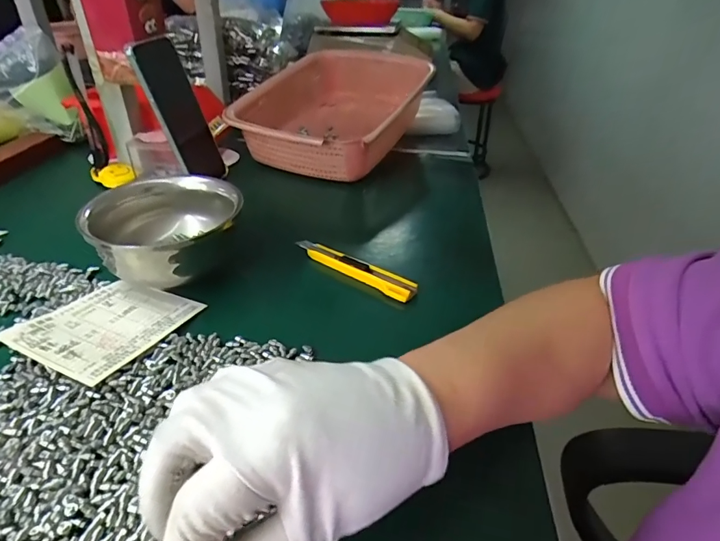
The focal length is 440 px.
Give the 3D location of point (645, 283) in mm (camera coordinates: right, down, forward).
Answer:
(183, 8, 283)

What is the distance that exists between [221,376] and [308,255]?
23.9 centimetres

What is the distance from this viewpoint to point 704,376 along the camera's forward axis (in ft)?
0.80

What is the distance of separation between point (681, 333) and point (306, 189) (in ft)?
1.44

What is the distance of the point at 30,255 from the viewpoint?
0.62 meters

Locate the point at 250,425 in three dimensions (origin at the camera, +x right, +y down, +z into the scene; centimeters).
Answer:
(-4.0, 5.7, 16.3)

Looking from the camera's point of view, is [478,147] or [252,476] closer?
[252,476]

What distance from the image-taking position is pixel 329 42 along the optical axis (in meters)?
1.08

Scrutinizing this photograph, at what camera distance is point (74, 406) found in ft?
0.90

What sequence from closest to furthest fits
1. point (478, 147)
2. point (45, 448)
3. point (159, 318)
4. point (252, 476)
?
point (252, 476)
point (45, 448)
point (159, 318)
point (478, 147)

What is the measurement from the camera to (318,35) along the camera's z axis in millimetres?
1065

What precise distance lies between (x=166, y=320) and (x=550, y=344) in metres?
0.28

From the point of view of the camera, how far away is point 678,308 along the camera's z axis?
25.9cm

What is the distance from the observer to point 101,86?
1.628 ft

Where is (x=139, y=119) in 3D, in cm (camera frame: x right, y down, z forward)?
(-26.4, -18.1, 53.0)

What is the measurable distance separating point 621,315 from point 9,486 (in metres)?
0.37

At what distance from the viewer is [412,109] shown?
708 millimetres

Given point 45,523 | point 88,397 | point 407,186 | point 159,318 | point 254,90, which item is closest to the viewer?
point 45,523

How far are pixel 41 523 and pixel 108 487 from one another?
0.03 meters

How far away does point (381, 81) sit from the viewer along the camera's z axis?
723 millimetres

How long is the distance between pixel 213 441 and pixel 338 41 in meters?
1.12

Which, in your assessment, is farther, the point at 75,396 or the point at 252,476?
the point at 75,396

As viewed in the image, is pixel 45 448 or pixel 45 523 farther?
pixel 45 448
